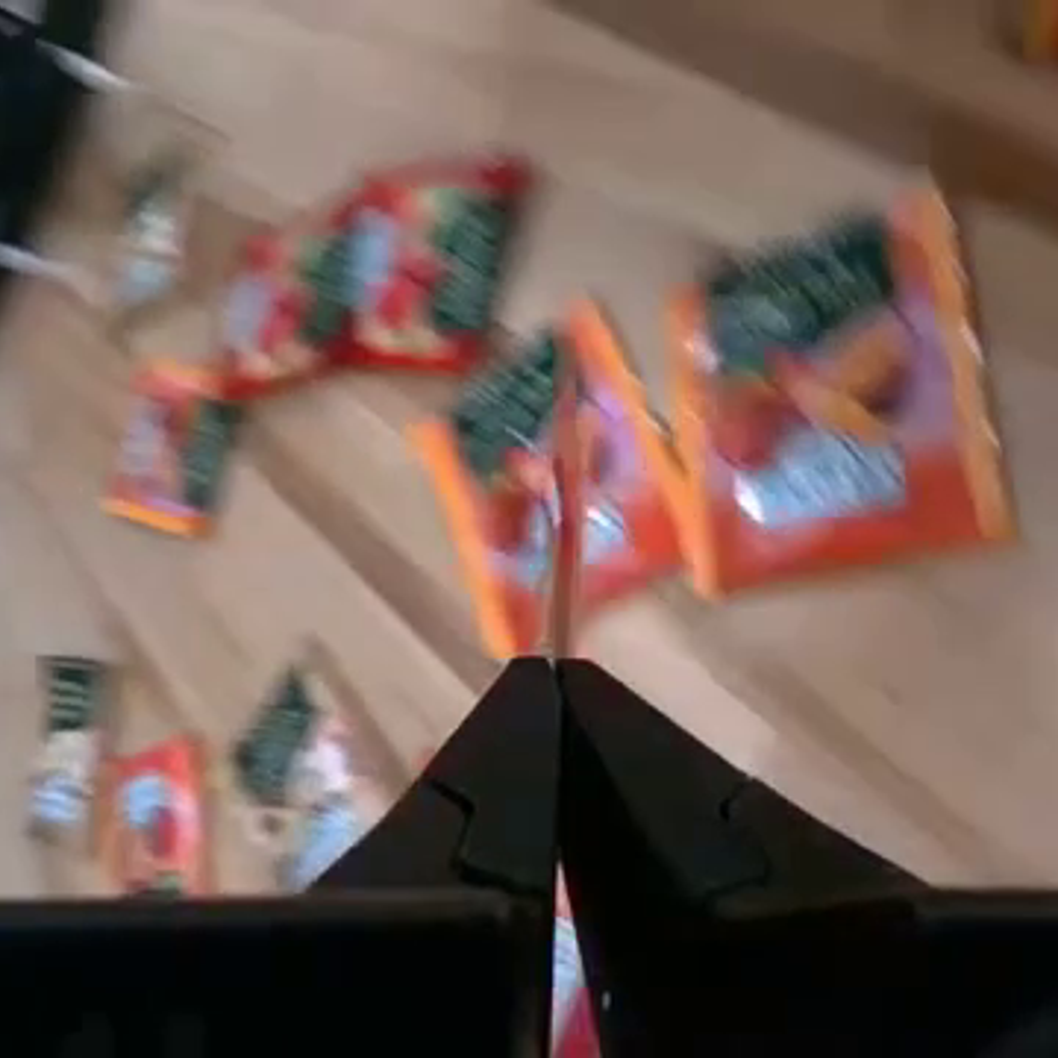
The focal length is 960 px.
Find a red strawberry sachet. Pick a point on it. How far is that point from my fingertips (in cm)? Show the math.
Where the fingertips would meet: pixel (568, 692), depth ≈ 10.9 cm
Red strawberry sachet: pixel (833, 430), depth ≈ 20.1 cm
Forward = object depth − fingertip depth = 20.1 − 10.9 = 9.2 cm
Right of the fingertips ≈ 6.5 cm
Down from the fingertips ≈ -3.9 cm
Straight-line distance = √(forward² + right² + down²) = √(9.2² + 6.5² + (-3.9)²) = 11.9 cm
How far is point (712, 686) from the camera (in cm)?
21.2
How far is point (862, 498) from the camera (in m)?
0.194
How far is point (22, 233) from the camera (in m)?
0.522
